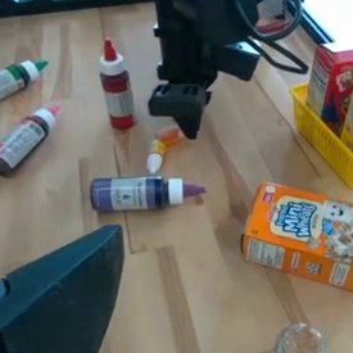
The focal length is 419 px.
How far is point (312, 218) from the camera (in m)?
0.404
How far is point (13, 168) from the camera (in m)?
0.477
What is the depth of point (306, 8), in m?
0.784
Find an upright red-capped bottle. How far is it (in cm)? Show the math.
Location: (116, 81)
Opposite edges: (108, 38), (122, 130)
Size in the image = √((122 - 108)² + (130 - 38)²) = 93 px
Real size ≈ 11.8 cm
Depth = focal length · real size / size in the image = 419 · 11.8 / 93 = 53.2 cm
